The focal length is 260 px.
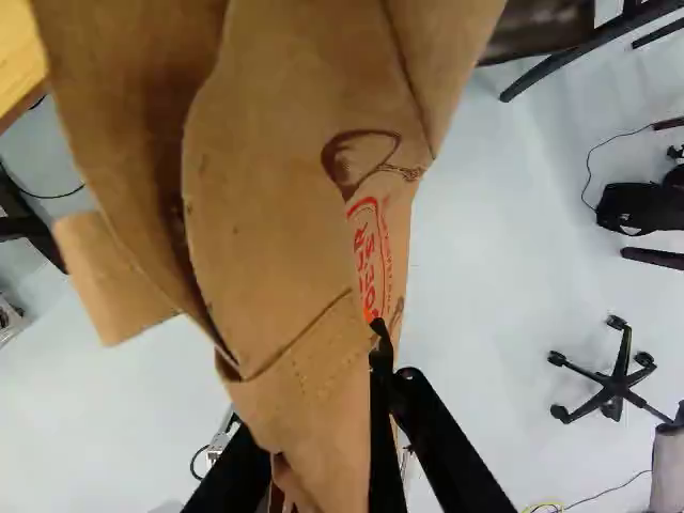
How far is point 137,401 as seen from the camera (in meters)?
1.181

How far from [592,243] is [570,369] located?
2.115 feet

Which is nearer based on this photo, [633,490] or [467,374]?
[467,374]

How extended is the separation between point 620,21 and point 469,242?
0.771m

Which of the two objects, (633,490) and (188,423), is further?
(633,490)

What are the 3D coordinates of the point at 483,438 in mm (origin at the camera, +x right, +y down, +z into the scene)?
(743, 977, 1436)

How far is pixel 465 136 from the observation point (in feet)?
3.448

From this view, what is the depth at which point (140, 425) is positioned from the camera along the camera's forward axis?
1.209m

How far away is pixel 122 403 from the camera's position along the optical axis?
3.854 feet

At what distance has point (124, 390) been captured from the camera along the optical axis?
1.162 meters

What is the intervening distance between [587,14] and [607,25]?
58mm

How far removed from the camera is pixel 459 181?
109.2 centimetres

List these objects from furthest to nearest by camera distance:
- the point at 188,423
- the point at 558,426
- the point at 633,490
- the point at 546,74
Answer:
the point at 633,490
the point at 558,426
the point at 188,423
the point at 546,74

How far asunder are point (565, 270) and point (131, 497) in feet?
8.263

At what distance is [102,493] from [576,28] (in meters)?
2.686

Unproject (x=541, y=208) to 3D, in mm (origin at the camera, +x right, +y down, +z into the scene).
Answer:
(859, -264, 1154)

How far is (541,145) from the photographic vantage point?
1.089 meters

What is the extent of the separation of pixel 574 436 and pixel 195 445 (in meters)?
2.141

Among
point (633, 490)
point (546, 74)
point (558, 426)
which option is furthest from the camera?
point (633, 490)

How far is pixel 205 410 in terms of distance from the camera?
1227 millimetres

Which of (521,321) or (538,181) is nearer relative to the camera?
(538,181)

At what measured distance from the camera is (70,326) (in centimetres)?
107.4

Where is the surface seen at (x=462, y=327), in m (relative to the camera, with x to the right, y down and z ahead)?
(0.539, 0.299, 1.256)
